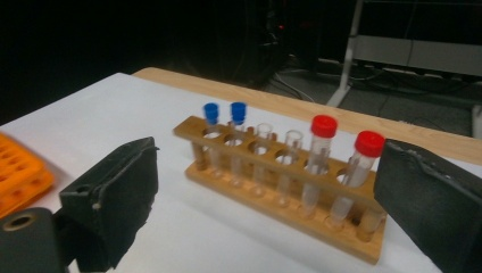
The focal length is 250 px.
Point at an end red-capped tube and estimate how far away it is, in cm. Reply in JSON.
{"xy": [371, 140], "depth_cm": 18.2}
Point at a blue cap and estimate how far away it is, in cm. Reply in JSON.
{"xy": [238, 106], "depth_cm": 24.5}
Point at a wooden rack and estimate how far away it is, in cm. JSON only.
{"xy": [342, 238], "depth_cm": 24.5}
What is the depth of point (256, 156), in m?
0.245
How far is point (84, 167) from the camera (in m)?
0.374
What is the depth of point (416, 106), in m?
1.534
